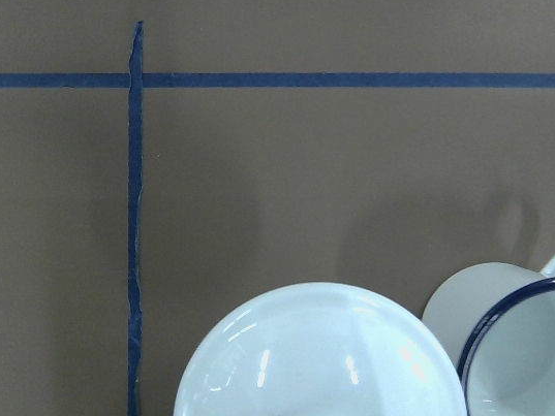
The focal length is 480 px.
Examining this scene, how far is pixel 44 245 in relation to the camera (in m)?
0.337

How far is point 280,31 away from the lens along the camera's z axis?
1.067 feet

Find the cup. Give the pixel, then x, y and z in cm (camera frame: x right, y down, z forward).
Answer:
[540, 368], at (15.8, 9.6, 28.5)

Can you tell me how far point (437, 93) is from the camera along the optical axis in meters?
0.323

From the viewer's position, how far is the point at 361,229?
1.076 ft

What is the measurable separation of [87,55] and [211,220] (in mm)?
141

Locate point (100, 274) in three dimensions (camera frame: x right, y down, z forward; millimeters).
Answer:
(-122, 46, 336)

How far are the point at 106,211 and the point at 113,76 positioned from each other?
3.63 inches

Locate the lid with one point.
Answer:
[317, 368]

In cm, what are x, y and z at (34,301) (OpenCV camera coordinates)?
(-16.9, 6.5, 33.9)

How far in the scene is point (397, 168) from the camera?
0.325 m

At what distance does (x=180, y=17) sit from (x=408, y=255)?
8.90 inches

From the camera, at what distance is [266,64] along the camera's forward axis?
32.6 centimetres

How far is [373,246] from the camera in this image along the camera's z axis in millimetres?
328

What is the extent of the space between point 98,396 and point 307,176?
212 millimetres

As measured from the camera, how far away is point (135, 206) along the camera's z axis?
1.093ft
